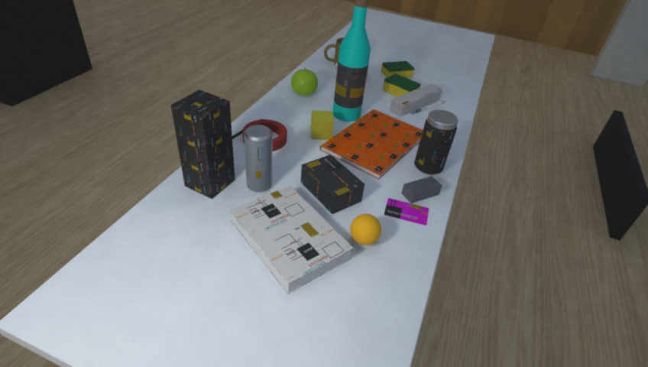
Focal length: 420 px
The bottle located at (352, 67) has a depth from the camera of one hundred centimetres.
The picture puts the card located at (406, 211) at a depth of eighty-five centimetres.
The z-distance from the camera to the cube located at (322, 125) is one hundred centimetres.
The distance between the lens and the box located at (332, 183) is eighty-two centimetres.
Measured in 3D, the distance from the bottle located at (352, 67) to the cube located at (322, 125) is sixteen centimetres.
